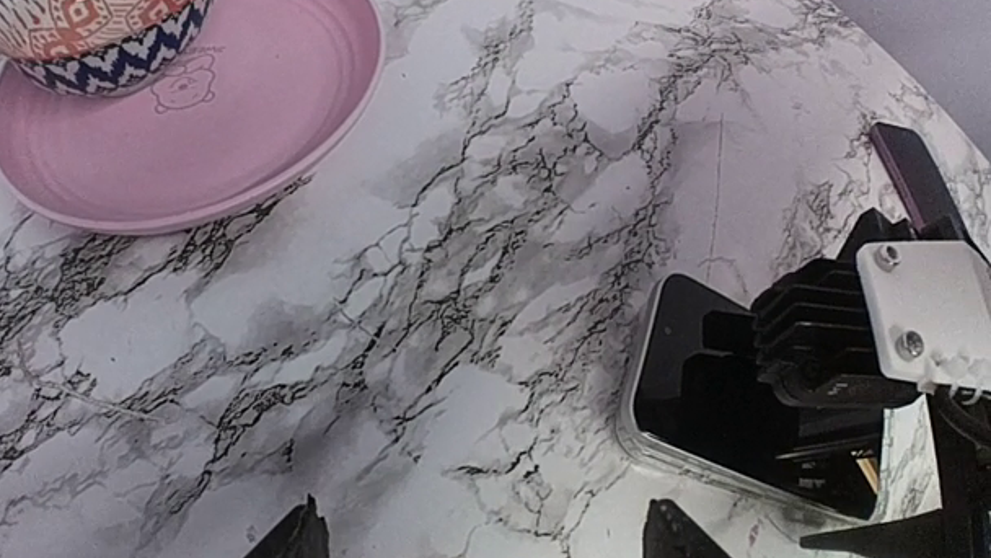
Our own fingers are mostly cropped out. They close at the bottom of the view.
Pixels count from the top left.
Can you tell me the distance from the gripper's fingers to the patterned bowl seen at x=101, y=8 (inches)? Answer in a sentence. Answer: The gap between the jaw tips and the patterned bowl seen at x=101, y=8 is about 11.9 inches.
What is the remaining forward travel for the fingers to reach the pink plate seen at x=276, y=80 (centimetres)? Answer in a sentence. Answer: The remaining forward travel before the fingers are even with the pink plate seen at x=276, y=80 is 19.4 centimetres.
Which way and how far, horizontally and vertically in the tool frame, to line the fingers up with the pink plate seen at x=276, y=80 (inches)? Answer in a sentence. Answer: The in-plane displacement from the gripper axis to the pink plate seen at x=276, y=80 amounts to 3.9 inches to the left and 2.3 inches up.
